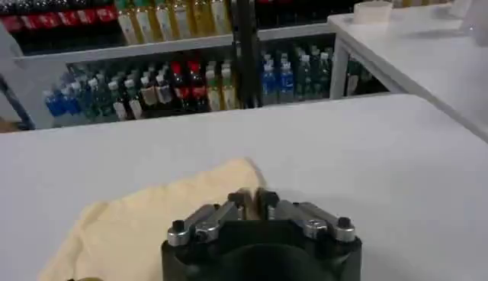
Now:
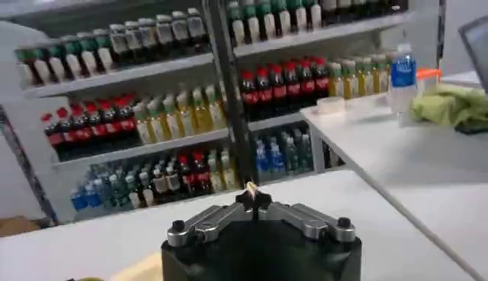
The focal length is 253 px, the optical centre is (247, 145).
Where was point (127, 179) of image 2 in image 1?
[110, 86]
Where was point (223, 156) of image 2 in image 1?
[224, 70]
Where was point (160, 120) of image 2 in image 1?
[148, 13]
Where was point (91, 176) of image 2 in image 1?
[68, 78]
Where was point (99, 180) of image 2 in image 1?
[77, 84]
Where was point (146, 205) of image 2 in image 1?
[133, 117]
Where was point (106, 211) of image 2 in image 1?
[87, 121]
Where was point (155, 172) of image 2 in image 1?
[143, 80]
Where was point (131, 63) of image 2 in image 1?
out of view
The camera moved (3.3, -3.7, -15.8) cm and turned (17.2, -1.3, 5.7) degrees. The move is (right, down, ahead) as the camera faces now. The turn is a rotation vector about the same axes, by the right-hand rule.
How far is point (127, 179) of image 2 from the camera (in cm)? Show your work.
Same point in image 1: (110, 86)
Lens distortion: small
Without the rotation = (110, 86) rotated by (-17.2, 1.3, -5.7) degrees = (118, 176)
Shift in x = 118 − 127 = -9 px, too small to triangulate
Depth ≈ 128.2 cm
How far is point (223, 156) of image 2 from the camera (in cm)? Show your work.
Same point in image 1: (224, 70)
Lens distortion: small
Without the rotation = (224, 70) rotated by (-17.2, 1.3, -5.7) degrees = (227, 150)
Shift in y = 150 − 156 = -6 px, too small to triangulate
Depth ≈ 130.0 cm
